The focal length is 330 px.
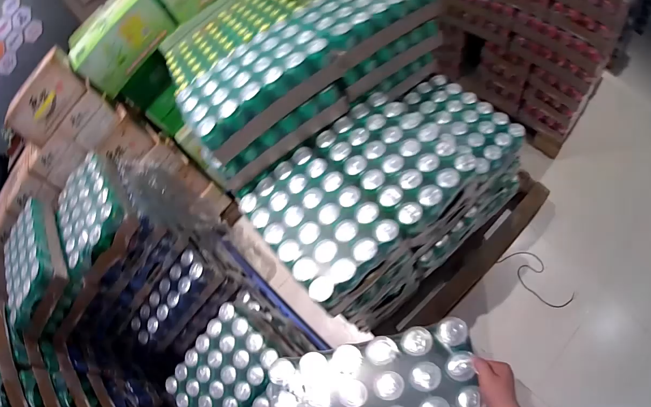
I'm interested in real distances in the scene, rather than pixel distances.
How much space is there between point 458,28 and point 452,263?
115.2cm

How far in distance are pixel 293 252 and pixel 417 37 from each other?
0.743m

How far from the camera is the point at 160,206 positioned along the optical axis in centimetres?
109.7

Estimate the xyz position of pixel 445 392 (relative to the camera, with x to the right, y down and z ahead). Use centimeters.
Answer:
(20.1, 32.0, 47.3)

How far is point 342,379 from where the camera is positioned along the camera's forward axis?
53.2 centimetres

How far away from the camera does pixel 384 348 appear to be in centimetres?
54.1

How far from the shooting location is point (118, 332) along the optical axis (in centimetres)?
96.7

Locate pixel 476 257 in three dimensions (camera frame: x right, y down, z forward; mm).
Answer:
(643, 224, 1306)

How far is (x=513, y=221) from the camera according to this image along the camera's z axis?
132.6cm

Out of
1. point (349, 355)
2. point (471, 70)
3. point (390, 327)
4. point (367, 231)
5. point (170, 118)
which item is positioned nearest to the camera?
point (349, 355)

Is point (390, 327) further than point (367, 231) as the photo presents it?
Yes

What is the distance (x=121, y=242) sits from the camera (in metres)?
0.825

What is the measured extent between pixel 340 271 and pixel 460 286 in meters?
0.770

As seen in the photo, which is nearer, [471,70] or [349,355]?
[349,355]

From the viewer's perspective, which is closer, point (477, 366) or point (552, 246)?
point (477, 366)

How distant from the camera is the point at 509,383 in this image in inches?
15.98

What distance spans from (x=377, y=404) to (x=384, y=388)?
3.3 cm

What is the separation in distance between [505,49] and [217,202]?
1544mm

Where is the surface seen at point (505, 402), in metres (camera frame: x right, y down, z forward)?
(0.267, 0.295, 0.380)

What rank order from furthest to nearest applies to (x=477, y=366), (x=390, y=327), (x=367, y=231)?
(x=390, y=327)
(x=367, y=231)
(x=477, y=366)

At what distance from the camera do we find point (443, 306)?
1254 millimetres

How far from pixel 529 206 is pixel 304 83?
1177 millimetres

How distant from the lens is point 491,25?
3.939 ft
